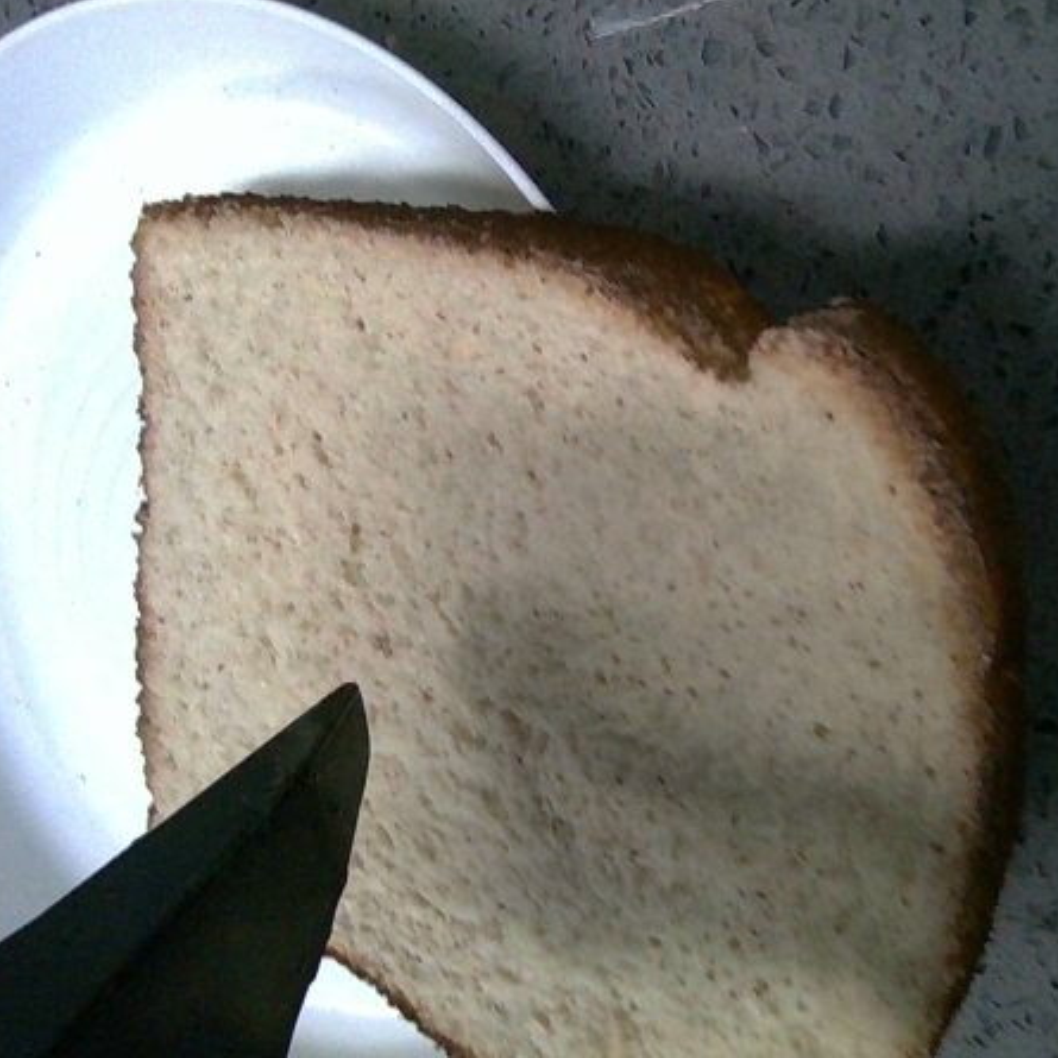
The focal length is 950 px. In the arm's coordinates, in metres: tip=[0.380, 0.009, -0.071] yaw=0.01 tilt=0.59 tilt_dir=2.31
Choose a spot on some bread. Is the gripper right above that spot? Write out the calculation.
Bread: at (652, 557)
Spot straight below the gripper: (736, 711)
Gap right in the image ≈ -0.009 m
Gap up in the image ≈ 0.017 m
Image right, in the arm's axes = (cos(yaw), sin(yaw)) = (cos(0.01), sin(0.01)) = (1.000, 0.010)
Image up, in the arm's axes = (-sin(yaw), cos(yaw)) = (-0.010, 1.000)
Move = gap right × image right + gap up × image up = -0.009 × (1.000, 0.010) + 0.017 × (-0.010, 1.000) = (-0.009, 0.017) m
Target = tip + move = (0.380, 0.009) + (-0.009, 0.017) = (0.371, 0.026) m
Distance to move = √((-0.009)² + 0.017²) = 0.019 m
Lined up (within 0.02 m)? 0.019 < 0.02, so yes
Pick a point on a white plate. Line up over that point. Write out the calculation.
White plate: at (124, 101)
Spot straight below the gripper: (736, 711)
Gap right in the image ≈ -0.107 m
Gap up in the image ≈ 0.079 m
Image right, in the arm's axes = (cos(yaw), sin(yaw)) = (cos(0.01), sin(0.01)) = (1.000, 0.010)
Image up, in the arm's axes = (-sin(yaw), cos(yaw)) = (-0.010, 1.000)
Move = gap right × image right + gap up × image up = -0.107 × (1.000, 0.010) + 0.079 × (-0.010, 1.000) = (-0.108, 0.078) m
Target = tip + move = (0.380, 0.009) + (-0.108, 0.078) = (0.272, 0.087) m
Distance to move = √((-0.108)² + 0.078²) = 0.133 m
Lined up to begin with (within 0.02 m)? 0.133 ≥ 0.02, so no
